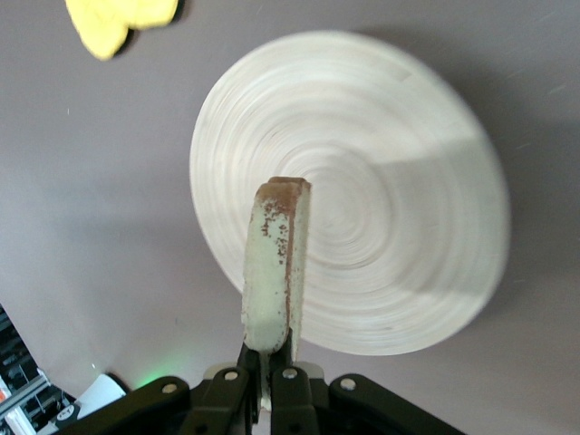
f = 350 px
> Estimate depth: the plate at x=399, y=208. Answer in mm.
about 292 millimeters
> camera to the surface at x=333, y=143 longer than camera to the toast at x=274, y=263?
yes
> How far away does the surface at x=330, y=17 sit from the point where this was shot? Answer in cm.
about 28.3 centimeters
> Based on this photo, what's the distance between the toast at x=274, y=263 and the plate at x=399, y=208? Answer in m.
about 0.157 meters
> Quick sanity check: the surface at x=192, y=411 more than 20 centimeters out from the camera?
no
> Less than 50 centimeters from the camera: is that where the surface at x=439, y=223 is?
yes
